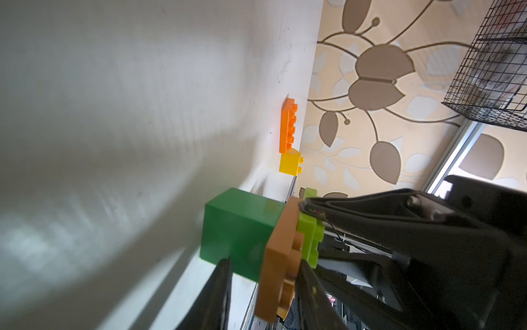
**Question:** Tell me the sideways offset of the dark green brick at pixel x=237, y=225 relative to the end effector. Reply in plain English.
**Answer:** The lateral offset of the dark green brick at pixel x=237, y=225 from the gripper fingertips is 0.5 inches to the left.

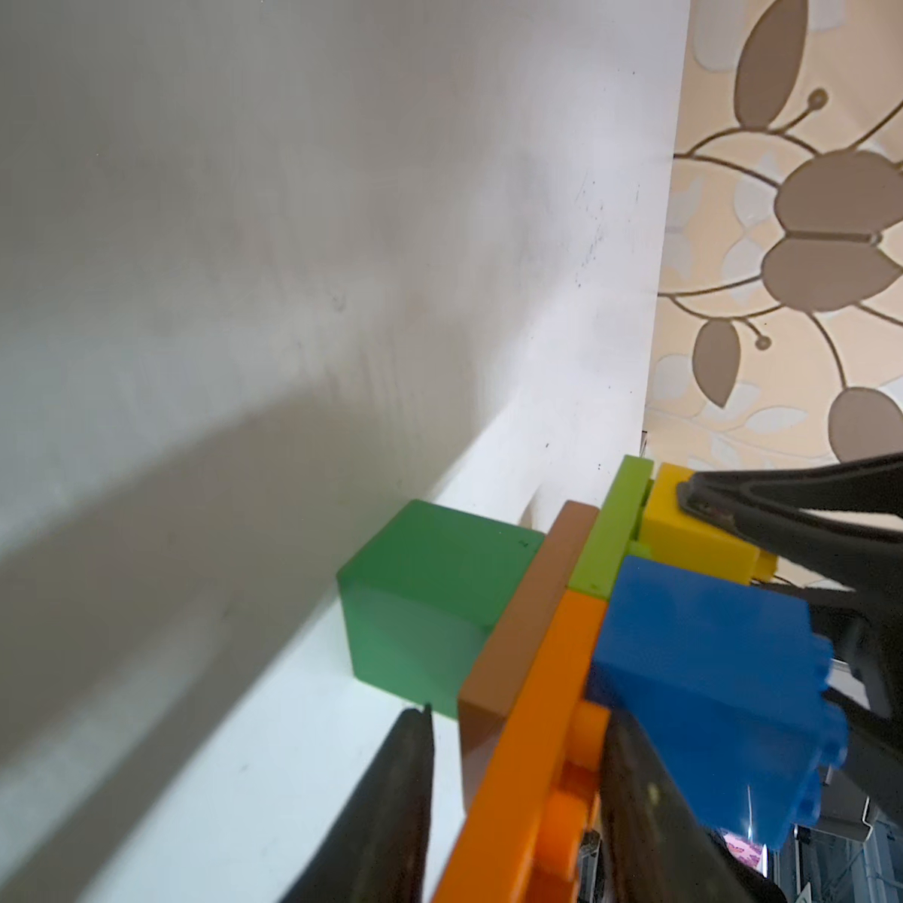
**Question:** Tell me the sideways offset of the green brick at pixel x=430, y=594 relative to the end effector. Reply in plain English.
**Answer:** The lateral offset of the green brick at pixel x=430, y=594 from the gripper fingertips is 0.7 inches to the left.

